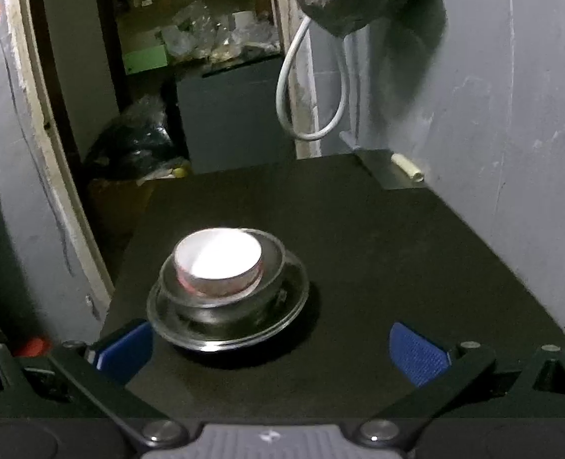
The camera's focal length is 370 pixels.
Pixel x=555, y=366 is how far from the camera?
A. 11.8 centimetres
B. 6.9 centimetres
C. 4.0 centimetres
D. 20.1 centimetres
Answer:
B.
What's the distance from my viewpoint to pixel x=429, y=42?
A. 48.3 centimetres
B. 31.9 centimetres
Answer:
A.
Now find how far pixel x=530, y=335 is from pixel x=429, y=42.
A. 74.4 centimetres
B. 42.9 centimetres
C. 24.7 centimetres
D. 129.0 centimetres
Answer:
B.
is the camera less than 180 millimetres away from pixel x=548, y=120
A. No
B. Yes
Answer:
A.
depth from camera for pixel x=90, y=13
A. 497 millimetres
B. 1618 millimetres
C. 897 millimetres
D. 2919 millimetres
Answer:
B.
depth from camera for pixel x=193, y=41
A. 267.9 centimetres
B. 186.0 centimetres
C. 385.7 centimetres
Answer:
B.
